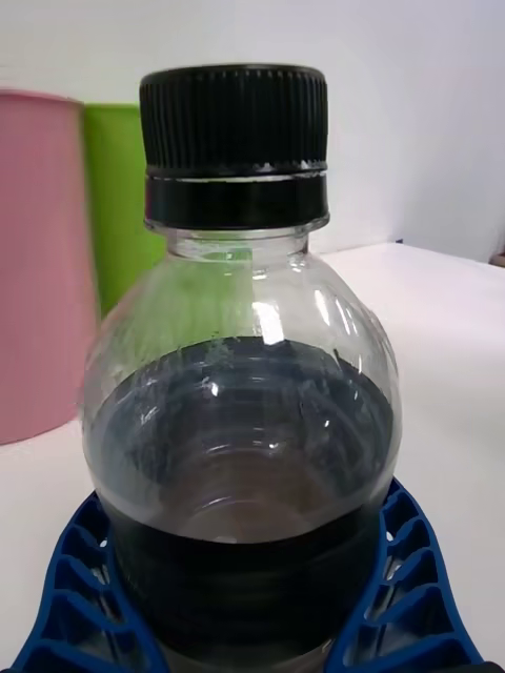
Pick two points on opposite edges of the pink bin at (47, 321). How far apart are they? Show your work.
Actual size ≈ 21.9 cm
Edges: (47, 96), (47, 429)
Size in pixels = 429 - 96 = 333 px
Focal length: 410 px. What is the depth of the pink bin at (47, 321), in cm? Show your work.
Distance from the camera = focal length · actual size / size in pixels = 410 · 21.9 / 333 = 27.0 cm
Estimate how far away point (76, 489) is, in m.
0.258
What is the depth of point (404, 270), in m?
0.743
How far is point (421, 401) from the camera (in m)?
0.366
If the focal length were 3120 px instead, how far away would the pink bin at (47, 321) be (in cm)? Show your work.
Distance from the camera = focal length · actual size / size in pixels = 3120 · 21.9 / 333 = 205.2 cm
